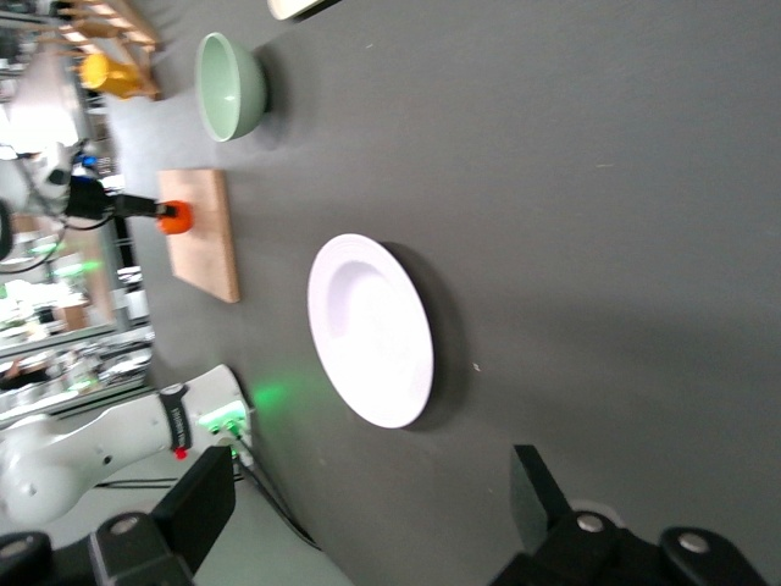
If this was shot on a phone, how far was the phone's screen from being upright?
38°
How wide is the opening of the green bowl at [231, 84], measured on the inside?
12.4 centimeters
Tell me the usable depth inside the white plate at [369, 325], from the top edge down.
2.2 centimeters
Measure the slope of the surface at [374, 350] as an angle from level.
7°
